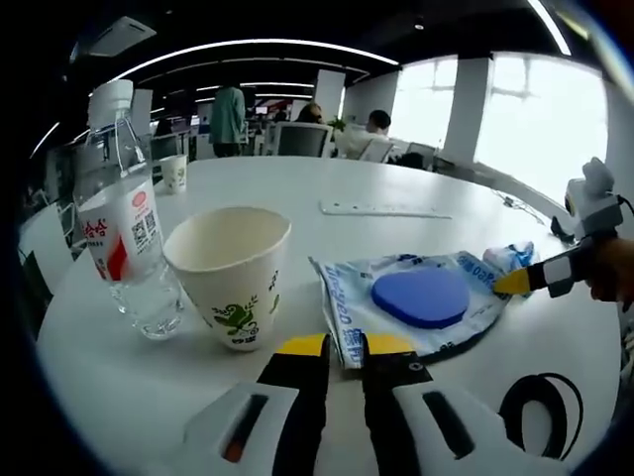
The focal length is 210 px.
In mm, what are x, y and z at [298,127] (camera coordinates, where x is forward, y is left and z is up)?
(1385, 290, 878)

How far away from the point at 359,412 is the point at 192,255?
0.461 ft

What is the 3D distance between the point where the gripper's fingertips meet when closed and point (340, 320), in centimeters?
1.8

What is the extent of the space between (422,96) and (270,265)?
412.0 cm

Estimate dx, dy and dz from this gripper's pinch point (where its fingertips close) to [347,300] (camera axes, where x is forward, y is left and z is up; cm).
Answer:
(4.0, -1.1, 0.5)

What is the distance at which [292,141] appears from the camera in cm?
145.3

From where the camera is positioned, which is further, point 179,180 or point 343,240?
point 179,180

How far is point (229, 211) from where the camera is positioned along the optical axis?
126mm

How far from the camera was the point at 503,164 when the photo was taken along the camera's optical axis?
1748 millimetres

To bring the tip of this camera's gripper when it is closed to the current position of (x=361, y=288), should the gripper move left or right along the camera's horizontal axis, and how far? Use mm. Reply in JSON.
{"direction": "right", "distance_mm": 24}

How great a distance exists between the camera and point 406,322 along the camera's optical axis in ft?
0.510

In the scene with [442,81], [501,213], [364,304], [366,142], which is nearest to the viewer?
[364,304]

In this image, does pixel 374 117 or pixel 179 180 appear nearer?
pixel 179 180

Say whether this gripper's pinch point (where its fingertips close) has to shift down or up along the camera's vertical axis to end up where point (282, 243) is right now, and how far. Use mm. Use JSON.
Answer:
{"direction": "up", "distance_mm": 51}

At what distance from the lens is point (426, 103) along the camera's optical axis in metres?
2.797

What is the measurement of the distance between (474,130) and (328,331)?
303.8cm

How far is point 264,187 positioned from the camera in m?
0.416

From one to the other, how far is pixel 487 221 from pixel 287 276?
0.533m

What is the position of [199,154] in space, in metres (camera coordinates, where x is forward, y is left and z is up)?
(3.735, 3.168, 2.075)

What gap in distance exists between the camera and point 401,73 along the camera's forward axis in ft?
10.446

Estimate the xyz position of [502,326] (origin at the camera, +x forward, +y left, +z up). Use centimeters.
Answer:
(16.1, -17.8, -8.8)

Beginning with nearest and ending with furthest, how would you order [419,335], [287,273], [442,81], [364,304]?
1. [419,335]
2. [364,304]
3. [287,273]
4. [442,81]

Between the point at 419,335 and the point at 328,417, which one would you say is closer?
the point at 328,417

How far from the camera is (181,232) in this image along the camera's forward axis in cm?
10.0

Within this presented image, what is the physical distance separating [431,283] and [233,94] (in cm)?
261.8

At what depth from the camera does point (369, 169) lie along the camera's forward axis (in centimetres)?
73.8

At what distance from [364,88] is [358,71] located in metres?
0.529
